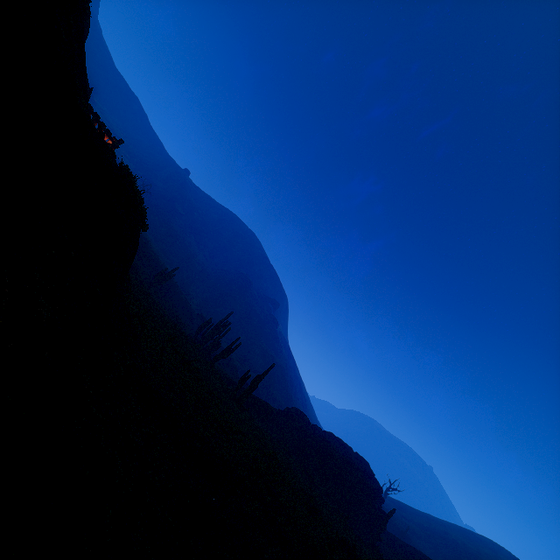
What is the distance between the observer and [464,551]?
5631cm

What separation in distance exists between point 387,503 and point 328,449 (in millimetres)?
59105

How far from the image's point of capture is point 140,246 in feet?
130

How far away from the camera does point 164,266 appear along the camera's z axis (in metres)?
53.6

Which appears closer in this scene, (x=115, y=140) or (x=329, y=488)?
(x=115, y=140)

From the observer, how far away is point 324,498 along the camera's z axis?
68.4 feet

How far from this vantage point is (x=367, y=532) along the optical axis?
2662 centimetres

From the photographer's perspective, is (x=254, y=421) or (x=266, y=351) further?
(x=266, y=351)

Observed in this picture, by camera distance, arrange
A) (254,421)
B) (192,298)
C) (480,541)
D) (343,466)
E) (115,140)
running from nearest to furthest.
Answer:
(115,140)
(254,421)
(343,466)
(192,298)
(480,541)

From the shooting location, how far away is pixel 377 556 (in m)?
20.2

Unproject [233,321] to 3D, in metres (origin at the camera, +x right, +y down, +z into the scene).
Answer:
(-11.17, 9.92, 66.81)

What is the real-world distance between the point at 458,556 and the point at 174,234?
91384mm

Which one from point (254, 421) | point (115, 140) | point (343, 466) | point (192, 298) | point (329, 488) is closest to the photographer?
point (115, 140)

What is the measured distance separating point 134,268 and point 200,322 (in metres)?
20.7

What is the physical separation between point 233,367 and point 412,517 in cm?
5952

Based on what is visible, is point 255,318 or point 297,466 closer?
point 297,466

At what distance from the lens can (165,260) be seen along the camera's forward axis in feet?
200

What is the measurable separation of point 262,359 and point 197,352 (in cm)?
4108

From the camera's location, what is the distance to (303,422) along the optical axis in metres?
31.7

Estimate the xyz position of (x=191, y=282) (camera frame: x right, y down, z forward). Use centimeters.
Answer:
(-2068, 51, 6519)

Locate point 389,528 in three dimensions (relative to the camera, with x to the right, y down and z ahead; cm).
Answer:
(1978, 4468, 5044)

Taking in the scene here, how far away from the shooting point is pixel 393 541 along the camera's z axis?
31.8 meters

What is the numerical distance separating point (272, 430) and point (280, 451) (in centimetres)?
732
